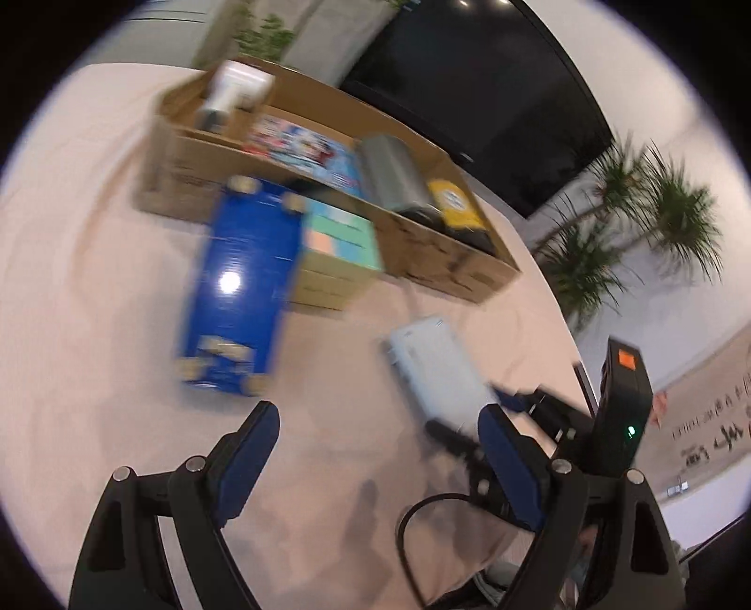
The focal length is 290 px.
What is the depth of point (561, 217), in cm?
134.8
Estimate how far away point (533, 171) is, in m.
1.025
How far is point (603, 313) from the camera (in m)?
1.259
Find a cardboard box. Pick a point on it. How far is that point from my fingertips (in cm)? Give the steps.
Where the fingertips would meet: at (376, 396), depth ~ 13.1 cm
Cardboard box: at (340, 259), depth ~ 19.8 cm
Forward = object depth - fingertip depth = 19.8 - 13.1 = 6.7 cm
Right of the fingertips ~ -2.5 cm
Down from the fingertips ~ -7.8 cm
Straight-line distance = sqrt(forward**2 + right**2 + down**2) = sqrt(6.7**2 + (-2.5)**2 + (-7.8)**2) = 10.6 cm
